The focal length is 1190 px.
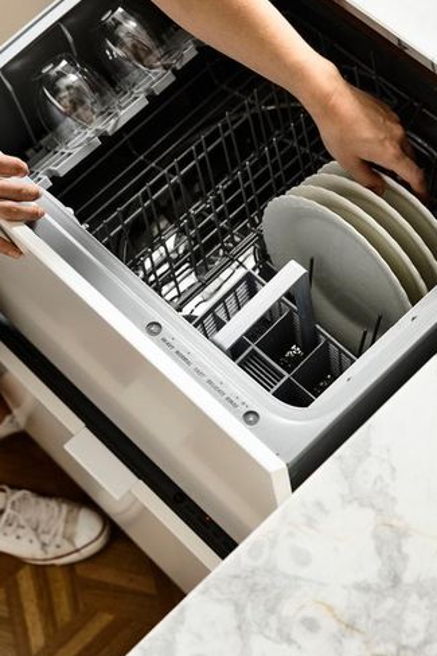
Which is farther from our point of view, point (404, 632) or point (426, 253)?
point (426, 253)

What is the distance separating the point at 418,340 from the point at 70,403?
497 millimetres

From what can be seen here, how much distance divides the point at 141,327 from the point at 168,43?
364 millimetres

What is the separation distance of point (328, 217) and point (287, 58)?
15cm

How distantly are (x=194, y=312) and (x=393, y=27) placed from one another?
1.09 ft

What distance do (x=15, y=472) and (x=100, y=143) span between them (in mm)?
747

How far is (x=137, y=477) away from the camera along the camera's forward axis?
4.22ft

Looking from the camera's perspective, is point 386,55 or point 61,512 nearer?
point 386,55

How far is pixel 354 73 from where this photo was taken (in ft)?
3.95

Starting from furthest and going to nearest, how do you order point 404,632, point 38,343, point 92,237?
point 38,343, point 92,237, point 404,632

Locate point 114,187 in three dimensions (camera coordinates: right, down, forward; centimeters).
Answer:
(-11, -15, 123)

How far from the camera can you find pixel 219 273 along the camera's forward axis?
1.21 meters

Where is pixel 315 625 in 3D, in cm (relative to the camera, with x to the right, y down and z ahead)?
(7, 22, 87)

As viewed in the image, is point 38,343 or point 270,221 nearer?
point 270,221

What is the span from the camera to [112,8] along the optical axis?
121cm

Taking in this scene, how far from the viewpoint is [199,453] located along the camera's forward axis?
3.54 ft

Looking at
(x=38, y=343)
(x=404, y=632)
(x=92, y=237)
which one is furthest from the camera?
(x=38, y=343)

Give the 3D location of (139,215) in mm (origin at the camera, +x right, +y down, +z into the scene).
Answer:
(-83, -118, 1244)

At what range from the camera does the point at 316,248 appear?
113cm

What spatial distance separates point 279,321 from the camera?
1.10 meters

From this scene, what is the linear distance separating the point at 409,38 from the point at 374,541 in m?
0.44

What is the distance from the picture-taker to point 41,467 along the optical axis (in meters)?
1.79

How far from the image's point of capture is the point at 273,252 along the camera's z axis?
1.19 meters
